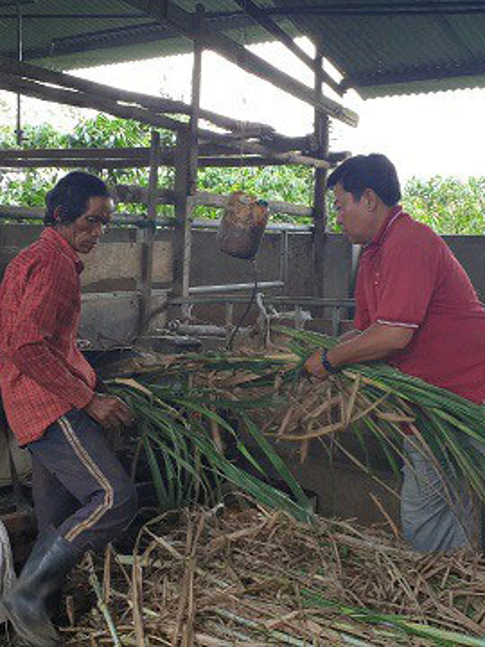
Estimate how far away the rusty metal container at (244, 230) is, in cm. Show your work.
Endpoints: (252, 195), (231, 257)
Actual span: about 35.1 cm
Span in pixels = sqrt((252 - 231)^2 + (257 - 195)^2) = 65 px
Focal length: about 780 px
Depth = focal length * actual span / span in pixels = 780 * 35.1 / 65 = 421.2 cm
